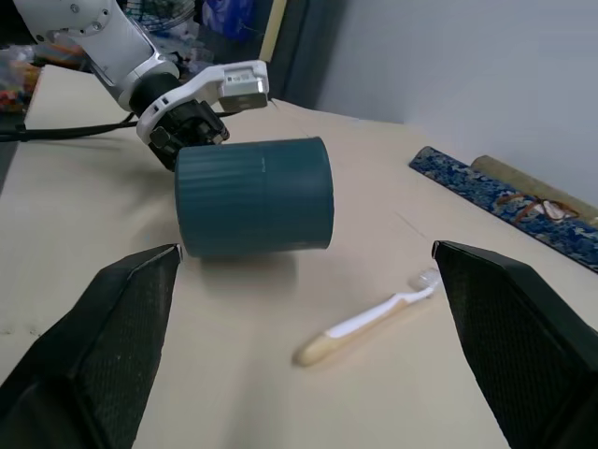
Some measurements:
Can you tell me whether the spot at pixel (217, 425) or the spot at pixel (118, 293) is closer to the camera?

spot at pixel (118, 293)

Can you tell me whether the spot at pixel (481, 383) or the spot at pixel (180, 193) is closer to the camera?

spot at pixel (481, 383)

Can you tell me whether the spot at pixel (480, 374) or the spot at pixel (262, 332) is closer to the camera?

spot at pixel (480, 374)

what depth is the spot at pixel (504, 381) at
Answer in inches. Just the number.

2.8

